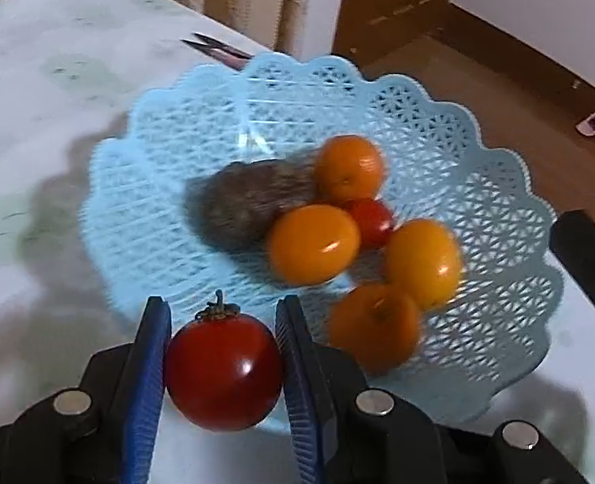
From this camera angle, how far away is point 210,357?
4.12 inches

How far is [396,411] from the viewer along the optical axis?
0.079 m

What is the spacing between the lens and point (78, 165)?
0.260m

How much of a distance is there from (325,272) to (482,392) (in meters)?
0.088

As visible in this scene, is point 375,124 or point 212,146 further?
point 375,124

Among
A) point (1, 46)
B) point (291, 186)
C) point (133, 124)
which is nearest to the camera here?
point (133, 124)

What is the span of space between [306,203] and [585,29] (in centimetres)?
222.5

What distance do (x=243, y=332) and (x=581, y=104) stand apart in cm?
242.3

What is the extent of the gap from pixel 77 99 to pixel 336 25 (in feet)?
4.420

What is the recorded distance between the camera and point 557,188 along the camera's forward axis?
163.9 centimetres

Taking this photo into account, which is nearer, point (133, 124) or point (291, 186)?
point (133, 124)

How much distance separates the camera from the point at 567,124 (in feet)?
6.449

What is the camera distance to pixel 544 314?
0.186 meters

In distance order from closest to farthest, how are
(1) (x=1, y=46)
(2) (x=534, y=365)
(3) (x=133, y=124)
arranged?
(2) (x=534, y=365)
(3) (x=133, y=124)
(1) (x=1, y=46)

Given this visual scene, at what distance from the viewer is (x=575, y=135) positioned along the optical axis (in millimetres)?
1924

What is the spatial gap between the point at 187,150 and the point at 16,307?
0.117m

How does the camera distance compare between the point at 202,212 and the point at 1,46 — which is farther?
the point at 1,46

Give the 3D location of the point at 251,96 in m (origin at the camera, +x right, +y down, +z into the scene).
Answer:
(-0.025, -0.082, 0.265)

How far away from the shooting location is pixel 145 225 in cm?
20.7

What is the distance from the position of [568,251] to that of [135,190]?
18.0cm

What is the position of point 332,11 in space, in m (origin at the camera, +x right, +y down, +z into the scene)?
(0.126, -0.710, 1.392)

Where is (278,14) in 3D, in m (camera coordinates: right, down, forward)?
(-0.029, -0.462, 0.915)

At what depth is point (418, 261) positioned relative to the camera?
217mm
